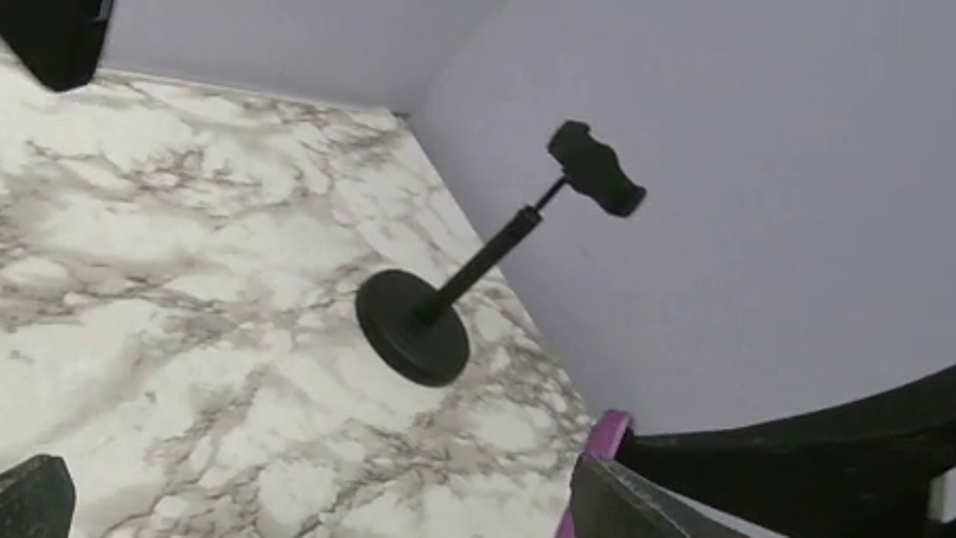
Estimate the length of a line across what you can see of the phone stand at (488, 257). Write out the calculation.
True size ≈ 23.1 cm
Edges: (381, 358), (607, 146)
Size in pixels = √((607 − 381)² + (358 − 146)²) = 310 px
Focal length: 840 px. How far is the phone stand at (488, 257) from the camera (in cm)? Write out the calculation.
Depth = focal length × true size / size in pixels = 840 × 23.1 / 310 = 62.6 cm
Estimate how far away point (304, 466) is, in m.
0.557
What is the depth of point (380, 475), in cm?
59.6
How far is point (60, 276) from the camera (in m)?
0.524
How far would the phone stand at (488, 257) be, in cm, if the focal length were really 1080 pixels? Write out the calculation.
Depth = focal length × true size / size in pixels = 1080 × 23.1 / 310 = 80.5 cm
